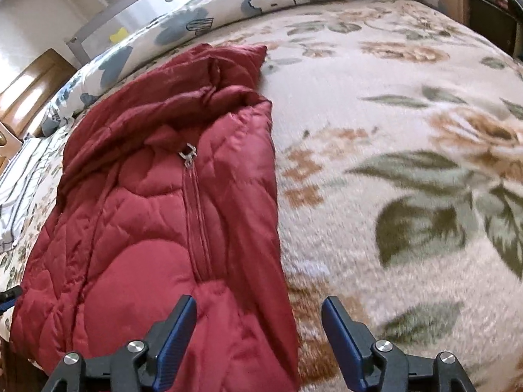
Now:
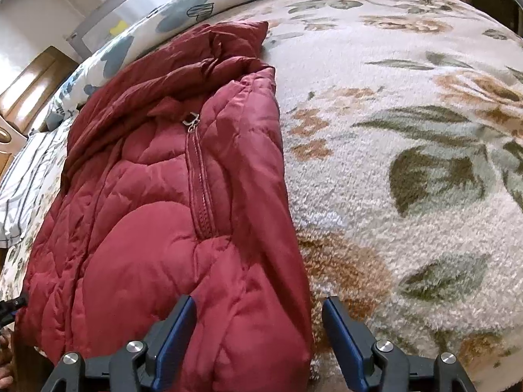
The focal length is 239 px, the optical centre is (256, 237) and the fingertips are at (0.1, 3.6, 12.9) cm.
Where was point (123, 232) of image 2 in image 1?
[124, 267]
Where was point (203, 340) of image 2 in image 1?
[204, 376]
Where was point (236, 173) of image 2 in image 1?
[233, 222]
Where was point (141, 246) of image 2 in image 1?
[142, 284]
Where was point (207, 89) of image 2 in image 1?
[204, 118]
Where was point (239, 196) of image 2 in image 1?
[235, 246]
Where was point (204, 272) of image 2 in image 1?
[203, 313]
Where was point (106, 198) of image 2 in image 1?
[104, 227]
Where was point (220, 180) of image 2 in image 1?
[217, 226]
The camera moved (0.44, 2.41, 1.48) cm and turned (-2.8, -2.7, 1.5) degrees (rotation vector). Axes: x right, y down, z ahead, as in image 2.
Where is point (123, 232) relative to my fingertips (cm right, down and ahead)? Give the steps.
Same point in image 1: (124, 267)
Lens distortion: too large to triangulate
Estimated depth ~ 16.9 cm
Right of the camera ~ -10.6 cm
Down from the camera ~ -0.4 cm
Offset = (right, down, depth) - fingertips = (-10.6, -0.4, 16.9) - (0.1, 3.6, 12.9) = (-10.7, -4.0, 4.0) cm
Between the fingers? no
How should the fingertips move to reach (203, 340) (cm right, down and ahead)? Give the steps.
Same point in image 1: (204, 376)
Lens distortion: too large to triangulate
Estimated depth ~ 10.9 cm
Right of the camera ~ -2.7 cm
Down from the camera ~ 5.1 cm
Offset = (right, down, depth) - fingertips = (-2.7, 5.1, 10.9) - (0.1, 3.6, 12.9) = (-2.8, 1.5, -2.0) cm
Between the fingers? maybe
